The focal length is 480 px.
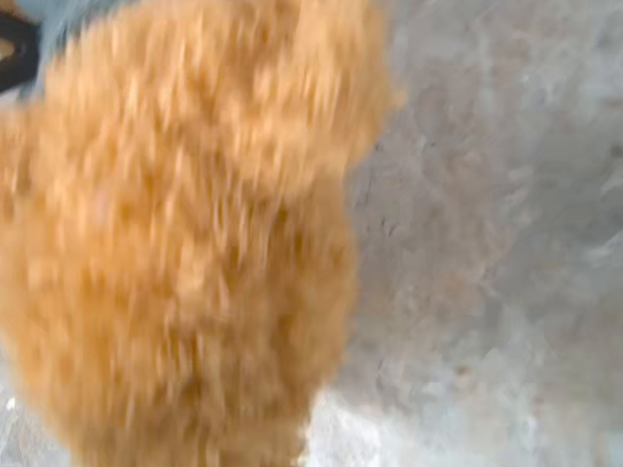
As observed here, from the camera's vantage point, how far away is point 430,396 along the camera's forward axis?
199 millimetres

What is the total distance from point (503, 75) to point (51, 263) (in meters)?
0.188

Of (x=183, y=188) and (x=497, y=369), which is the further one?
(x=497, y=369)

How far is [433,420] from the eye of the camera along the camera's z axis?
0.197m

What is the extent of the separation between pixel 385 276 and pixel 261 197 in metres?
0.125

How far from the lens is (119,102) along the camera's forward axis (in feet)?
0.321

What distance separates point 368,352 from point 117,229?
0.141 meters

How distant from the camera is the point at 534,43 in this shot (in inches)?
8.21

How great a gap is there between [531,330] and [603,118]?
7.9 cm

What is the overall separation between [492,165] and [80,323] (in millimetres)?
169

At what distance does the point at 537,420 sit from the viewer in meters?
0.184

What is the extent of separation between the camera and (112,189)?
0.096 metres

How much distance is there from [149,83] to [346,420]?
0.530ft

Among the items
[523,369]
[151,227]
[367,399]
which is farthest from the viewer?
[367,399]

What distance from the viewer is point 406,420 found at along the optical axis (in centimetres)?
20.1

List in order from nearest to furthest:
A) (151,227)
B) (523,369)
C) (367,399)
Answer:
(151,227) < (523,369) < (367,399)

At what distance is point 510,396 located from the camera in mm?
188

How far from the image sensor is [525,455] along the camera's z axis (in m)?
0.183

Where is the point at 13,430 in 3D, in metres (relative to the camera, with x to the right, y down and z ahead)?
(-0.198, 0.122, 0.293)

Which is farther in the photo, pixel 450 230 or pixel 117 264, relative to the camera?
pixel 450 230

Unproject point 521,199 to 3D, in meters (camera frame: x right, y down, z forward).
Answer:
(0.080, -0.012, 0.199)

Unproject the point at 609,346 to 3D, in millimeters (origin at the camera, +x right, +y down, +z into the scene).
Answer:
(100, 36, 180)
